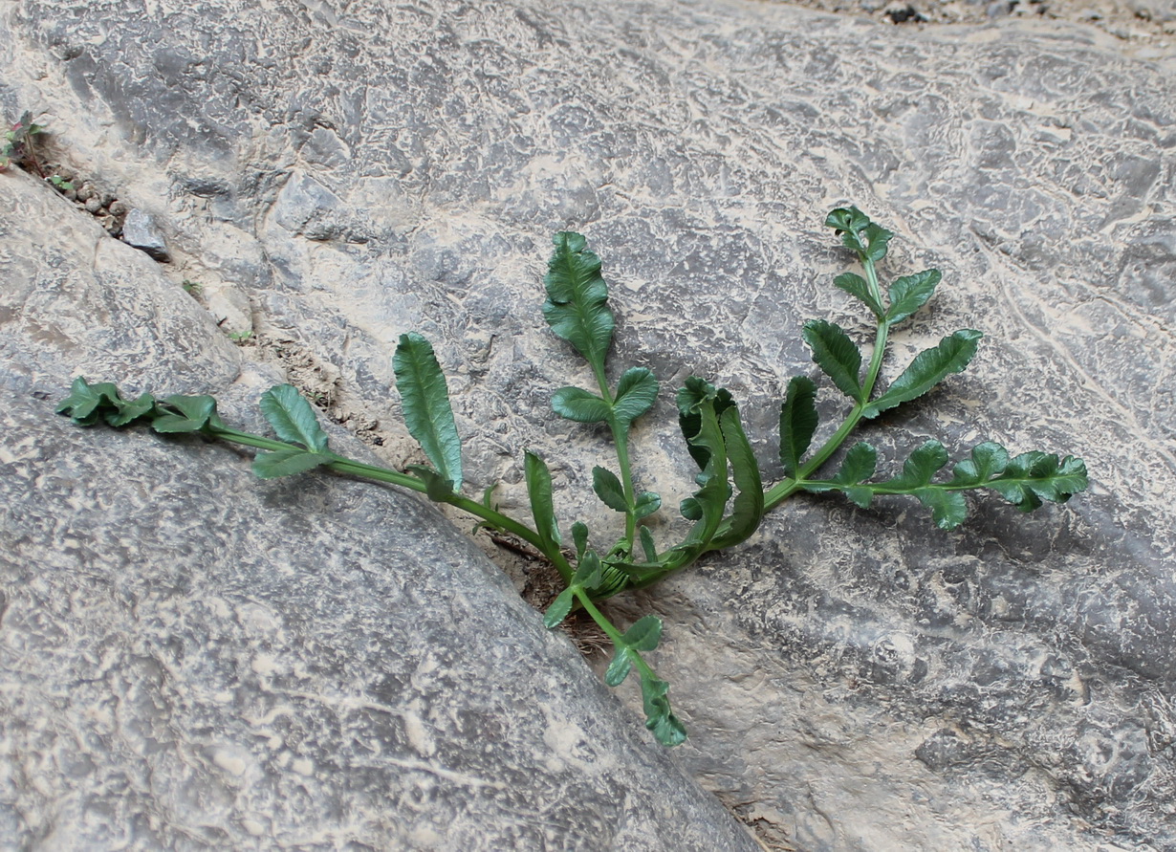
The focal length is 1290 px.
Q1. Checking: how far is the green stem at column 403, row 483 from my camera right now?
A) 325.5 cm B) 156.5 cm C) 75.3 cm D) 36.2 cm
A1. D)

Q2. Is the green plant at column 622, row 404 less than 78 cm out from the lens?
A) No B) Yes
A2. B)

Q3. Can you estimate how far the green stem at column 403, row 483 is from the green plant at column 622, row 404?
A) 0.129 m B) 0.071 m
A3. B)

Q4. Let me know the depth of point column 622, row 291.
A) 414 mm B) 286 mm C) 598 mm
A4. A)

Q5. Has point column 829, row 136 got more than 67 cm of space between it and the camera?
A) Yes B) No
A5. B)

